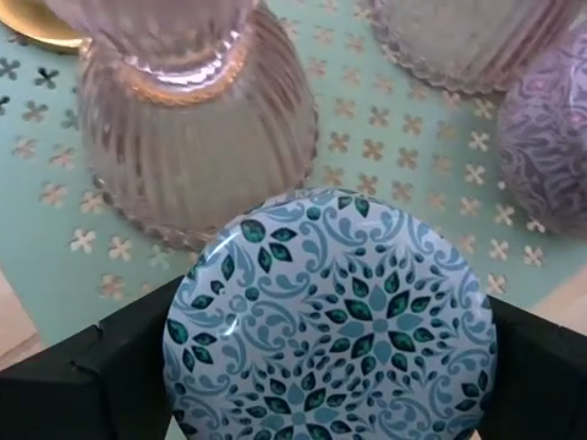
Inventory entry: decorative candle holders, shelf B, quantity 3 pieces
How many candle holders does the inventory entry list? 3 pieces
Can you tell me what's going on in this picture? A round object with a blue and green floral design sits between black gripper fingers, with pink ribbed glassware and a purple patterned object on a pale green surface behind it.
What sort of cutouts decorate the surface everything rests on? It has rows of small four-petalled flower shapes.
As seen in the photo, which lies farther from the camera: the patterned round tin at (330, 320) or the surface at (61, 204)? The surface at (61, 204)
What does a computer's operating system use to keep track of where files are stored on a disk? A file system
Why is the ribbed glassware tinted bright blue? It isn't; it's pale pink.
